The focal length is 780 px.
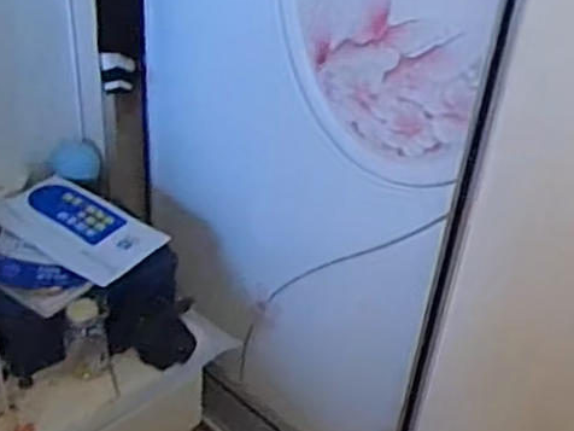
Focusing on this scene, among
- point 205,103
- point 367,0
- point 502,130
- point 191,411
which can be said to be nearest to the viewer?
point 502,130

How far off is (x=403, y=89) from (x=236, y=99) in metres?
0.38

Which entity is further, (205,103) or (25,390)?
(205,103)

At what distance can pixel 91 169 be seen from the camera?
3.684 ft

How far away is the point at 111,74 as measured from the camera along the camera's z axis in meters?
1.03

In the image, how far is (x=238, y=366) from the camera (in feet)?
3.98

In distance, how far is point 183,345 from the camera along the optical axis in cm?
101.5

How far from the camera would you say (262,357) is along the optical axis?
1.19 metres

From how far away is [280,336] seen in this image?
1142 mm

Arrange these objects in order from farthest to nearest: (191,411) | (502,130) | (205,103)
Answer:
(205,103) > (191,411) > (502,130)

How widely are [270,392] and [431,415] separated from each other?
40.9 centimetres

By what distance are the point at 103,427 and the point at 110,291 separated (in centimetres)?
16.5

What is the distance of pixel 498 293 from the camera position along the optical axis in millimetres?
735

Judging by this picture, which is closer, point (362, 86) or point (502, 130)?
point (502, 130)

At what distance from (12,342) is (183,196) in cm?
41.0

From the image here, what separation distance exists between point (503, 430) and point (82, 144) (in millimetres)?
674

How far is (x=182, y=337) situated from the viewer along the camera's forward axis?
1012 millimetres

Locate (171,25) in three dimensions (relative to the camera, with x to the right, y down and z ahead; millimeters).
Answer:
(-156, -256, 1049)

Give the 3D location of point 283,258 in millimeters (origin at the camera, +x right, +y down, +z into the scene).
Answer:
(-5, 63, 1135)

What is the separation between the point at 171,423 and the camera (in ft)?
3.38

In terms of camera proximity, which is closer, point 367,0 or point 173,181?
point 367,0

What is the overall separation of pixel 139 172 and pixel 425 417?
0.54 metres

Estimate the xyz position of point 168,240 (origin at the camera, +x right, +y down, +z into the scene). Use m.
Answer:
(-0.154, 0.033, 1.003)
